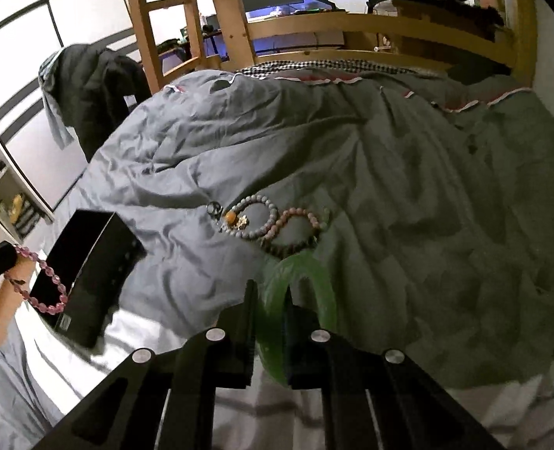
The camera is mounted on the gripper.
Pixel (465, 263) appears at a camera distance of 19.2 cm.
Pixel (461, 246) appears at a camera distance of 20.4 cm.
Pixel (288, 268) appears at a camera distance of 12.9 cm.
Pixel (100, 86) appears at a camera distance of 84.3 cm.
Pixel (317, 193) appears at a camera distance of 29.5 cm.
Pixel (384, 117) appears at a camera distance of 33.1 cm.
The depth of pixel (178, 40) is 137.3 cm.
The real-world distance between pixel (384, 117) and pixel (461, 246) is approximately 23.5 cm.
